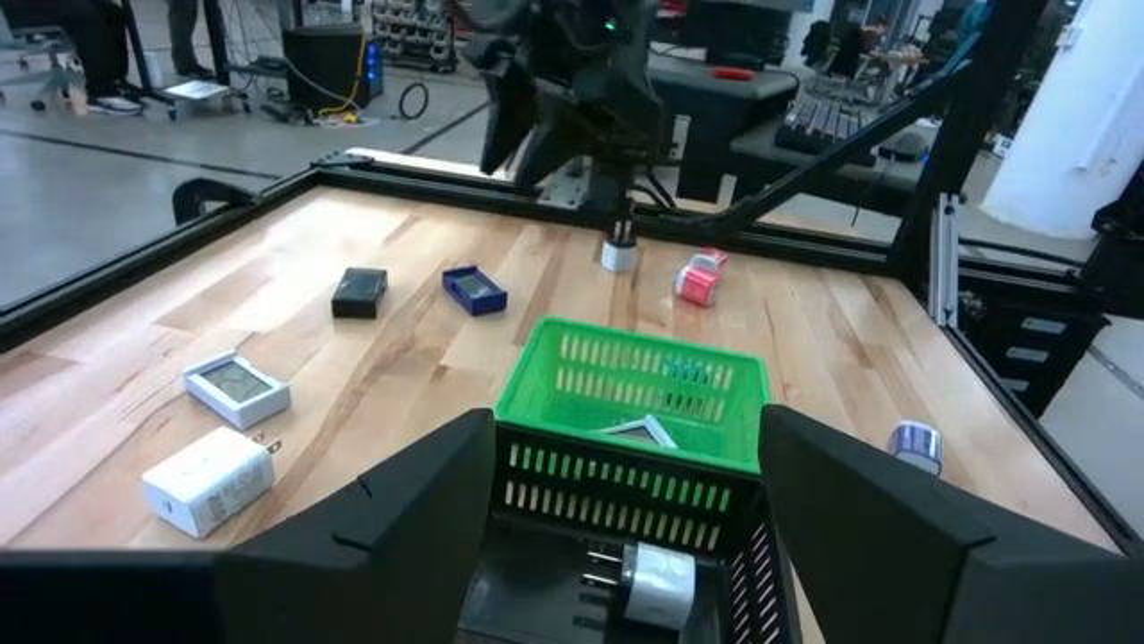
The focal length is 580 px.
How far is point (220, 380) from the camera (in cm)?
36.5
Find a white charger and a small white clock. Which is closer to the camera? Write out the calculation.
White charger: at (204, 483), depth ≈ 27.5 cm
Small white clock: at (236, 390), depth ≈ 35.7 cm
Depths: 27.5 < 35.7
Answer: white charger
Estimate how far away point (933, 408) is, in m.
0.454
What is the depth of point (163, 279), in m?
0.483
